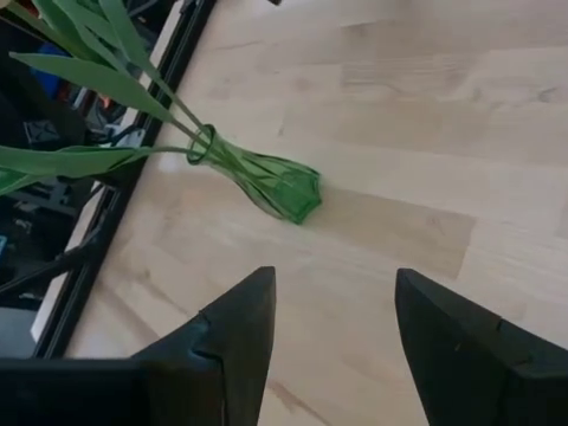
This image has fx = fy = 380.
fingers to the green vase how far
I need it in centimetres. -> ~25.4 cm
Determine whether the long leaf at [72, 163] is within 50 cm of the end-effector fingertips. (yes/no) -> Yes
